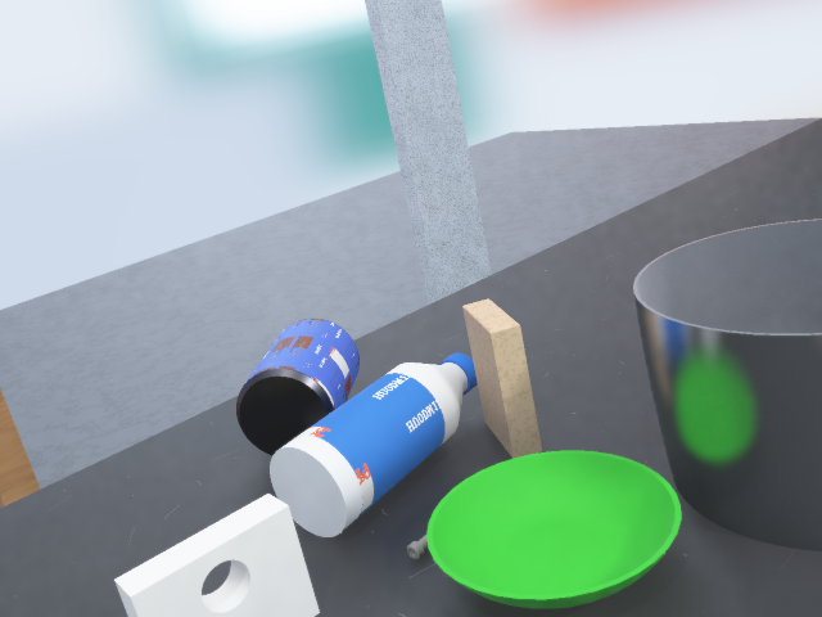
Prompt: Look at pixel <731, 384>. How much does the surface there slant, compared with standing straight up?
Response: around 2 deg

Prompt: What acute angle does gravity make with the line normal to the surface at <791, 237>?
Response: around 89 deg

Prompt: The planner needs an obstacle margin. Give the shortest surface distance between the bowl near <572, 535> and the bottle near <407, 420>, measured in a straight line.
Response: around 5.2 cm

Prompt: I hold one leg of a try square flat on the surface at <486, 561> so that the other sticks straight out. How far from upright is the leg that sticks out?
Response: around 22 deg

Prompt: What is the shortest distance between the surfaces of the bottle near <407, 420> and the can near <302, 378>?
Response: around 2.4 cm

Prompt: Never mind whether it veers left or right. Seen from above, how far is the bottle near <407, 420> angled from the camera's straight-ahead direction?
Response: around 41 deg

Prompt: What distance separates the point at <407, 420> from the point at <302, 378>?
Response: around 9.8 cm

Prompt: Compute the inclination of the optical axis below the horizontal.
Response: around 18 deg

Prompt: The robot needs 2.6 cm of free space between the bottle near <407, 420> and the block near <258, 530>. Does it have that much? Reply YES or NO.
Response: YES

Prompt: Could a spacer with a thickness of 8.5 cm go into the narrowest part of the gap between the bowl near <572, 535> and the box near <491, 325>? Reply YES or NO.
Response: NO

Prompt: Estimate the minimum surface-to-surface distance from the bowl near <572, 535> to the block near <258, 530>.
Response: around 6.5 cm

